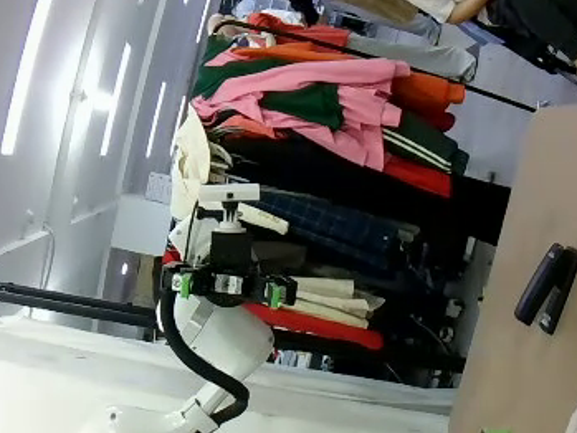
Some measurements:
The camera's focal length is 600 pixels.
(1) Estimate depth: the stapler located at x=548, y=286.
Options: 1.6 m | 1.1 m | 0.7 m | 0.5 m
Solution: 0.7 m
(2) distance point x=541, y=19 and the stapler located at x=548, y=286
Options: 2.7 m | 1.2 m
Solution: 1.2 m
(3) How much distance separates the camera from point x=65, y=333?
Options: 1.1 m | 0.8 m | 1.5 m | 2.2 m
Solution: 2.2 m
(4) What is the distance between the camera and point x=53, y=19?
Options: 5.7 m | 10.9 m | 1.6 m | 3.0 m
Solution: 3.0 m
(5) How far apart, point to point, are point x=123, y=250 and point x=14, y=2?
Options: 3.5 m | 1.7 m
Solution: 3.5 m
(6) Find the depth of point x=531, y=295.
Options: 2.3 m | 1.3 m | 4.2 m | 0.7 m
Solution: 0.7 m
